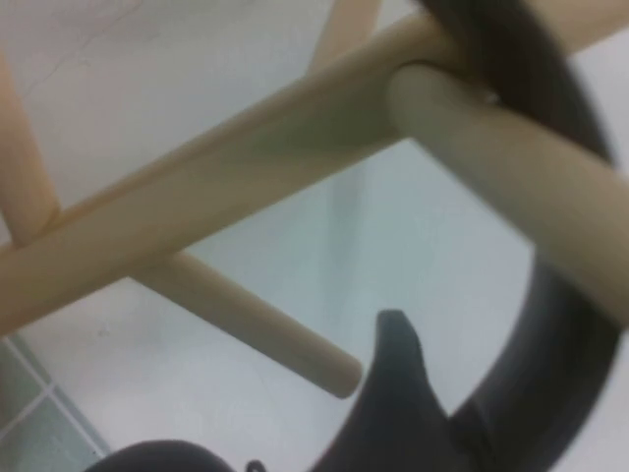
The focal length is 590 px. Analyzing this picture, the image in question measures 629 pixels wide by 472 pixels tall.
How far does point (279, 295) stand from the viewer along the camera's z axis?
299mm

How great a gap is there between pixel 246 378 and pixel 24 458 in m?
0.108

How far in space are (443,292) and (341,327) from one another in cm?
5.4

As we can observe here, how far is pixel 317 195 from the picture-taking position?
0.944 ft

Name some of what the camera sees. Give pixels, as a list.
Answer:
- headband [565,324]
- peg [511,187]

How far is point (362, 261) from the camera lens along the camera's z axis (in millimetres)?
293

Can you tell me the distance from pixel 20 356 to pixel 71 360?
1.31 inches

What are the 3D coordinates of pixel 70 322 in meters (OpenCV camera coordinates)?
(-0.122, 0.041, 0.308)

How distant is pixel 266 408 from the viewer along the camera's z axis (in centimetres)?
31.9

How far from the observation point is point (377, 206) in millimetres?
287

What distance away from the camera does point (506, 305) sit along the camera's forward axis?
0.971ft

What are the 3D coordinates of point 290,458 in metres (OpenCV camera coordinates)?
(-0.009, 0.119, 0.328)

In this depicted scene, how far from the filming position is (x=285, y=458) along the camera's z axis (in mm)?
328

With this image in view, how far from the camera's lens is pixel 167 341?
0.310m

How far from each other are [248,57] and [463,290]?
0.154m
